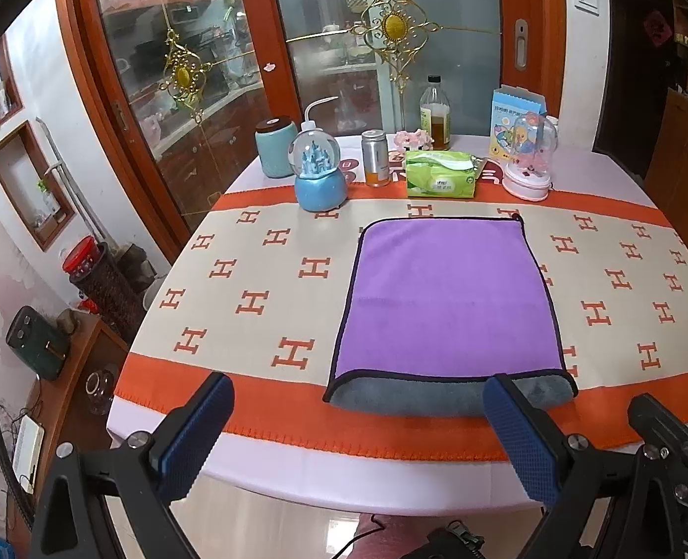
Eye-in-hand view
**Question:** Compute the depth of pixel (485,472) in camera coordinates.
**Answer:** 246 millimeters

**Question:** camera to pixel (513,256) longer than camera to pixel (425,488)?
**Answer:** Yes

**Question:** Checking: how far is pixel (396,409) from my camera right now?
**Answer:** 303 millimeters

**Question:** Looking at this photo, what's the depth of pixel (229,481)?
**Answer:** 281 millimeters

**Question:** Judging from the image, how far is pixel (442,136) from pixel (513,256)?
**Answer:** 402 millimeters

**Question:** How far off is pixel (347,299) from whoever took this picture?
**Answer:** 425 millimeters

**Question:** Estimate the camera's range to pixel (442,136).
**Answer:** 672 millimeters

